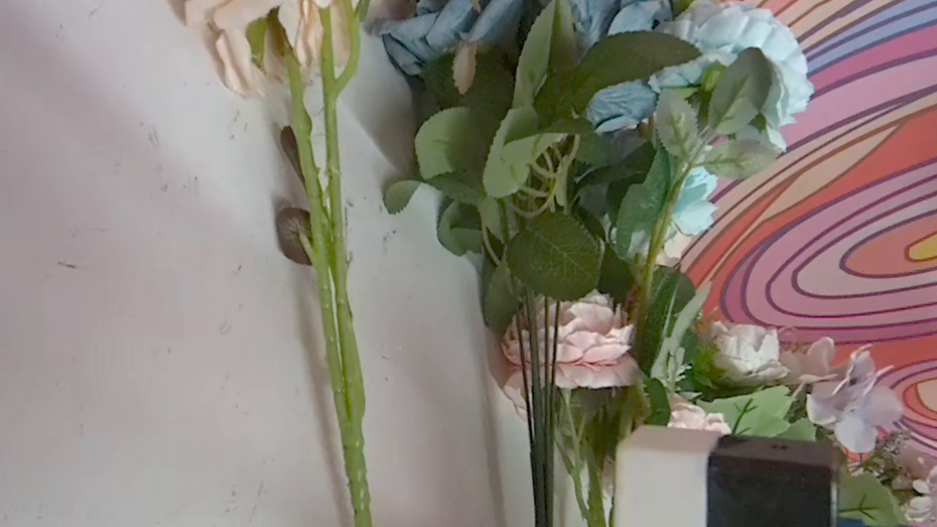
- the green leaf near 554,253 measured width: 4 centimeters
